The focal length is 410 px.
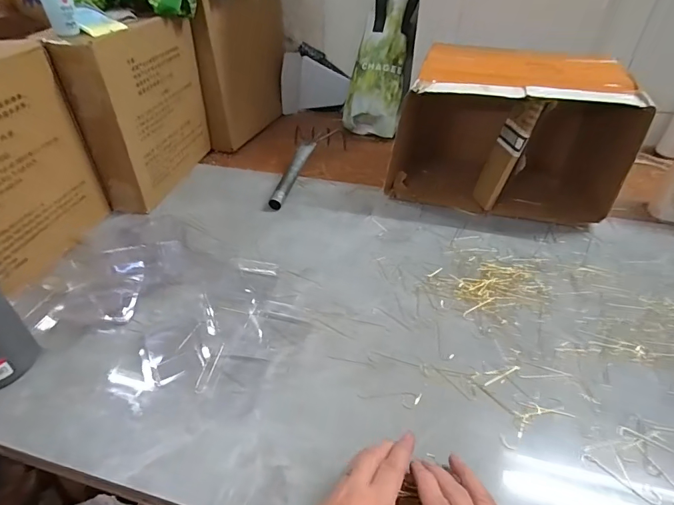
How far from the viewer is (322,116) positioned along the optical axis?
3.856 feet

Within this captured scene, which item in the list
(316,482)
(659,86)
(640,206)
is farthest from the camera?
(659,86)

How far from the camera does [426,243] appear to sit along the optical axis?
2.186ft

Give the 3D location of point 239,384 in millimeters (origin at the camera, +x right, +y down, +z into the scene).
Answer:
(-109, 148, 450)

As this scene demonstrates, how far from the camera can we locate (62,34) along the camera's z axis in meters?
0.57

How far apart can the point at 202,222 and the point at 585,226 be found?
644 mm

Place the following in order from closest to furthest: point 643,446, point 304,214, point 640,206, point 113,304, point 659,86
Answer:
point 643,446, point 113,304, point 304,214, point 640,206, point 659,86

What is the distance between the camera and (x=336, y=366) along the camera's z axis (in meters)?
0.47

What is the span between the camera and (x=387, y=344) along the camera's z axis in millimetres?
501

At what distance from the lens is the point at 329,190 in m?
0.80

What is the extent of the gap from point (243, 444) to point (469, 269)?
39.3cm

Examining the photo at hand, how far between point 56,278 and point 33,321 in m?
0.10

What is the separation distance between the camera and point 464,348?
19.62 inches

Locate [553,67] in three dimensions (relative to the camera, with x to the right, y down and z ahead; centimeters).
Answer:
(35.4, -30.3, 70.4)

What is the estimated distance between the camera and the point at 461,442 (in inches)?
15.81

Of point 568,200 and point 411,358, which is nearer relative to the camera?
point 411,358

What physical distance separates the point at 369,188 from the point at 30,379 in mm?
606

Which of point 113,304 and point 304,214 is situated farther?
point 304,214

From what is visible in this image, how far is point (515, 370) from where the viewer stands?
477 mm

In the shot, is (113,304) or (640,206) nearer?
(113,304)

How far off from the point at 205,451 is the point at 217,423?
0.098 feet

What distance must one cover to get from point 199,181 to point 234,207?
0.403 feet

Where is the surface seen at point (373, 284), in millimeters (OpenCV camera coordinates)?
(51, 47, 586)
